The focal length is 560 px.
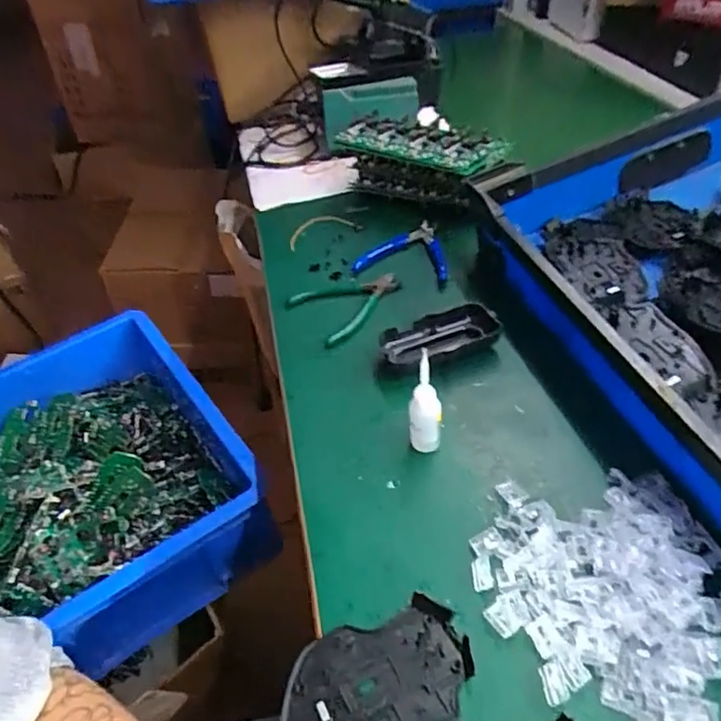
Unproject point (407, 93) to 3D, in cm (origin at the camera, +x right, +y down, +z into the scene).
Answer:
(6.9, -39.7, 83.8)

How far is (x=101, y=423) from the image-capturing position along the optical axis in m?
0.721

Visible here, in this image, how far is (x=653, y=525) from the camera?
37.6cm

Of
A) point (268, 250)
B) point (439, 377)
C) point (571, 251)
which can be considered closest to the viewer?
point (439, 377)

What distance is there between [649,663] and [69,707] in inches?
13.07

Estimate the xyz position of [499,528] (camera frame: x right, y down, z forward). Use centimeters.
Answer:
(9.8, 11.8, 39.0)

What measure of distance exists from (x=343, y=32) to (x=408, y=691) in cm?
102.6

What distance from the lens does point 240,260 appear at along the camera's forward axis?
2.978ft

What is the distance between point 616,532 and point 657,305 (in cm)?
22.5

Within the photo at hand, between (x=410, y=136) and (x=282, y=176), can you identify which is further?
(x=282, y=176)

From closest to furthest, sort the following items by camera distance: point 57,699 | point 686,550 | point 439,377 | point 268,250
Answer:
1. point 57,699
2. point 686,550
3. point 439,377
4. point 268,250

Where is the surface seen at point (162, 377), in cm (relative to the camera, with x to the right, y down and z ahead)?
(-29.4, 2.5, 82.2)

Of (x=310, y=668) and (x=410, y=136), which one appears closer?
(x=310, y=668)

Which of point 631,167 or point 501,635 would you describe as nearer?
point 501,635

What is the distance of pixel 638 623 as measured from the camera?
33.1 centimetres

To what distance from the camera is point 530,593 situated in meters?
0.357

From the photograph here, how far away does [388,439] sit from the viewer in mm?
490

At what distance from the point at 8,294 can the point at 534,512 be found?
1.761m

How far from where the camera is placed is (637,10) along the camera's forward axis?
3.593ft

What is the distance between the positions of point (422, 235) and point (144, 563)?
1.541ft

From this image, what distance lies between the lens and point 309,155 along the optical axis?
0.903 metres

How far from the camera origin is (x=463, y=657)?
33.2 cm

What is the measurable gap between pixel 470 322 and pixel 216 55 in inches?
35.77
